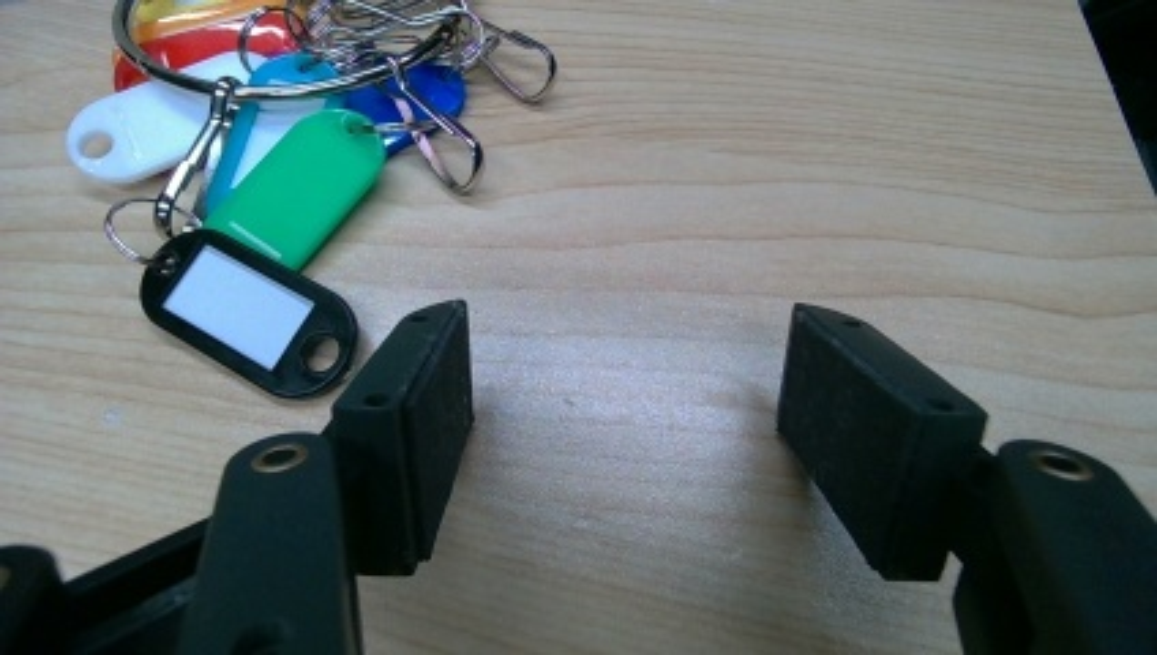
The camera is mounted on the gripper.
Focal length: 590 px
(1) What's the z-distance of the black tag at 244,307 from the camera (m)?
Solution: ~0.112 m
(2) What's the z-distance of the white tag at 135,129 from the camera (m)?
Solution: ~0.130 m
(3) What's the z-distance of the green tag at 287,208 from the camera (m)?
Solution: ~0.121 m
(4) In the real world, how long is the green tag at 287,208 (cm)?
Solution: ~3.6 cm
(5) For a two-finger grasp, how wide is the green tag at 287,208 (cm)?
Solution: ~2.1 cm
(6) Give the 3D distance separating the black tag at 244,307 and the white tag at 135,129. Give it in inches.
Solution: ~2.2 in
